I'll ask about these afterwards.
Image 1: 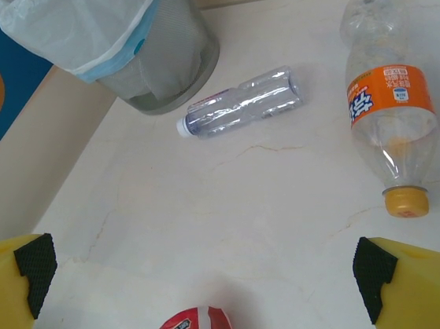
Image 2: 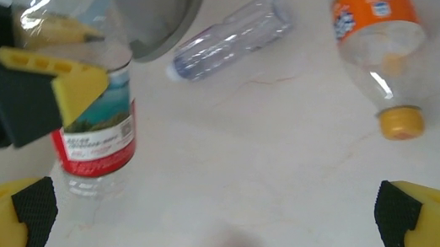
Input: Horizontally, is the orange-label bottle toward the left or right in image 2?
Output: Right
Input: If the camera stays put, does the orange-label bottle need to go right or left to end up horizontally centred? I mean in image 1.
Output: Left
